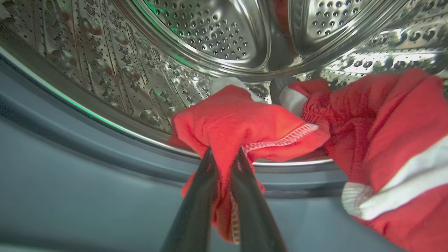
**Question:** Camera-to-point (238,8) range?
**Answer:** approx. 30.9 cm

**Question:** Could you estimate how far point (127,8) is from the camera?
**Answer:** approx. 27.4 cm

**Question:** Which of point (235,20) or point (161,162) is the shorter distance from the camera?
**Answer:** point (161,162)

